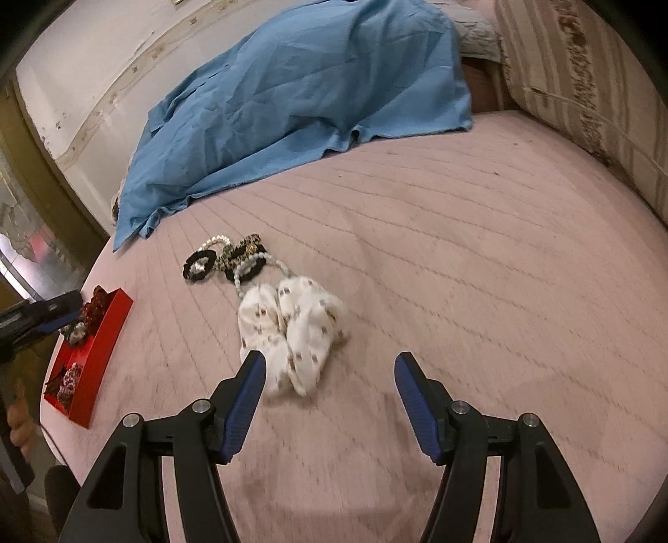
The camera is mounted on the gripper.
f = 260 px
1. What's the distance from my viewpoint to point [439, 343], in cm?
About 15.3 centimeters.
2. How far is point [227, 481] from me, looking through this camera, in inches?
About 5.1 inches.
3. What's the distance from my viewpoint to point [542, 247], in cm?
About 16.1 centimeters.
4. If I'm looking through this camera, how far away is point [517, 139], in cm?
About 27.7 centimeters.
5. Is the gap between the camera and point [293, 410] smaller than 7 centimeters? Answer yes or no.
No.
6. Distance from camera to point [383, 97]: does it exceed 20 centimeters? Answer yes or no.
Yes.
